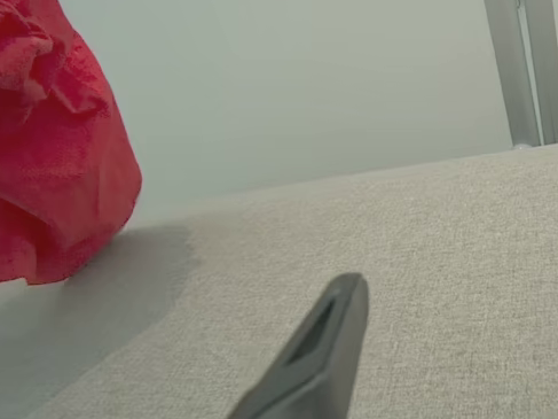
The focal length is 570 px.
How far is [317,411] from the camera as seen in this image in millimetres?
81

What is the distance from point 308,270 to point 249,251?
66mm

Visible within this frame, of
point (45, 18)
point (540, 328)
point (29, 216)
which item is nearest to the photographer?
point (540, 328)

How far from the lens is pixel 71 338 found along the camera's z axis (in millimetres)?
392

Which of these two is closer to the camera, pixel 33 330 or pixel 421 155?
pixel 33 330

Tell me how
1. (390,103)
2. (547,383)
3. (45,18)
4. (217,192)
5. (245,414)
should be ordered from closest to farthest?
(245,414), (547,383), (45,18), (390,103), (217,192)

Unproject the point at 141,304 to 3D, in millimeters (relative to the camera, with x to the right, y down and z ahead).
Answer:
(-82, 60, 392)

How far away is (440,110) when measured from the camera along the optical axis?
0.711 meters

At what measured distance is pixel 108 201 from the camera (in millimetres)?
403

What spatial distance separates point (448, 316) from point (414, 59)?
50.0 centimetres

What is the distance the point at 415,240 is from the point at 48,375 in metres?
0.220

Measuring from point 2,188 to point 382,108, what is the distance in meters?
0.488

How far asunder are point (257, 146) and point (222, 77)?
0.330 ft

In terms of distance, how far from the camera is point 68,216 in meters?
0.380

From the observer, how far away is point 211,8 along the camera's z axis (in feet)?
2.509

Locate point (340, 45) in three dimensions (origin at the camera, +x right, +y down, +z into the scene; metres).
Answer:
(0.076, -0.203, 0.721)

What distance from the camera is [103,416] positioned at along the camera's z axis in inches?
12.12

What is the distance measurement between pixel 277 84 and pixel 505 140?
306mm

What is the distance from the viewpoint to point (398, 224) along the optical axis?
0.356 meters

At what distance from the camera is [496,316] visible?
0.804ft

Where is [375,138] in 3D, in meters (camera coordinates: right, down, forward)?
(0.127, -0.096, 0.766)

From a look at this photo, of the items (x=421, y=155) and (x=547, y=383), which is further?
(x=421, y=155)

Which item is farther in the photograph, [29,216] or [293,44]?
[293,44]
